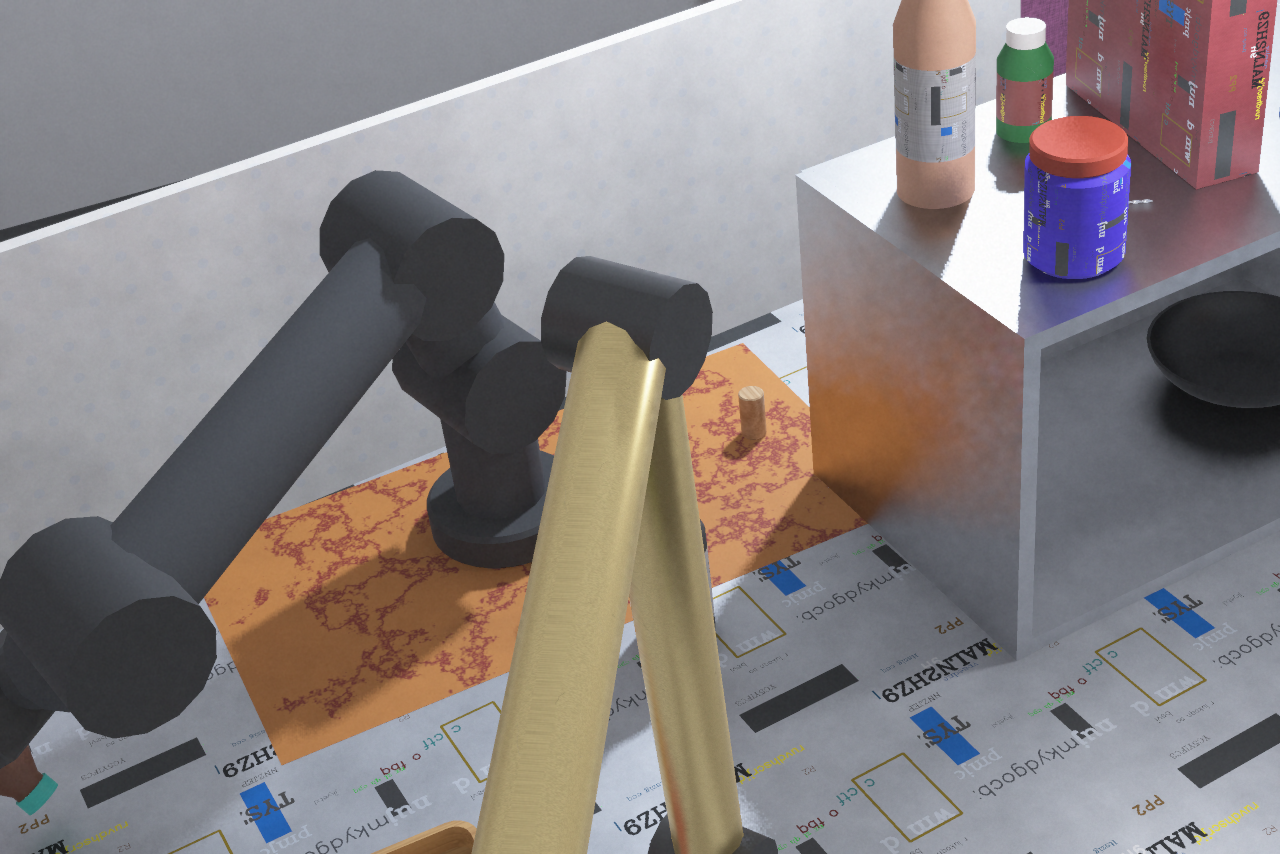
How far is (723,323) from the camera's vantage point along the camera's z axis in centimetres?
228.5

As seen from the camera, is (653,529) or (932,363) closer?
(653,529)

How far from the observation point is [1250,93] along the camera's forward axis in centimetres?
135.3

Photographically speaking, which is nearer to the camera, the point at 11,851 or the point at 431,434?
the point at 11,851

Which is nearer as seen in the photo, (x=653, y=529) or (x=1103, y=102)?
(x=653, y=529)

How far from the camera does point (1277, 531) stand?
152.2cm

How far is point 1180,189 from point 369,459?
1.040 meters

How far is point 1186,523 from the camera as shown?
4.988 ft

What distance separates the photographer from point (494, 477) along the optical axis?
1558 mm

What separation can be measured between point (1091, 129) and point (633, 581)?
505 mm

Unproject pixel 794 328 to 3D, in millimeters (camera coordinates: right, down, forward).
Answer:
(153, -98, 1835)

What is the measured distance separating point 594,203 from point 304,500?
471mm

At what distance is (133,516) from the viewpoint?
120.5 cm

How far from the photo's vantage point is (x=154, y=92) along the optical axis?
4.097 m

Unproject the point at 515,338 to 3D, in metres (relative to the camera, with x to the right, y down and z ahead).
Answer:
(-0.100, -0.071, 1.484)

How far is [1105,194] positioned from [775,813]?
19.52 inches

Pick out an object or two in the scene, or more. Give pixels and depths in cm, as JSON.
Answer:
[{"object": "cylinder", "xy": [752, 412], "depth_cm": 167.5}, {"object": "bowl", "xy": [1221, 347], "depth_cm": 170.3}]

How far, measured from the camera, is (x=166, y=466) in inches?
48.99
